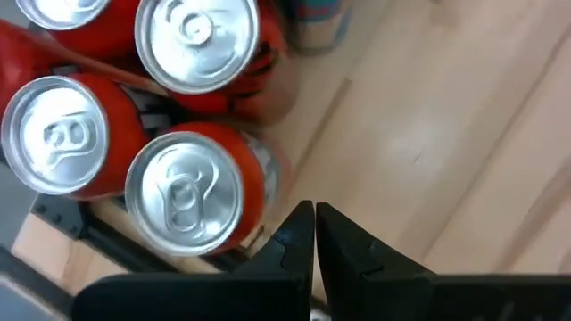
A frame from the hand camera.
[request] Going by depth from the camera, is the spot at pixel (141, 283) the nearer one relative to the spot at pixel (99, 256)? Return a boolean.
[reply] True
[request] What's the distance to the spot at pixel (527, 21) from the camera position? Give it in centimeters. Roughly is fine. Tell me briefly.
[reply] Estimated at 25 centimeters.
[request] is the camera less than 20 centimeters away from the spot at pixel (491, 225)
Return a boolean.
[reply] False
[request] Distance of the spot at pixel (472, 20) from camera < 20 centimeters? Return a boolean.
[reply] False
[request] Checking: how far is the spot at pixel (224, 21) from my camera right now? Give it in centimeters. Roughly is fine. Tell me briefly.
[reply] Maybe 12 centimeters.
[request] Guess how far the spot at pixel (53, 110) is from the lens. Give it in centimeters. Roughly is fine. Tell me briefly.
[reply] The spot at pixel (53, 110) sits about 13 centimeters away.
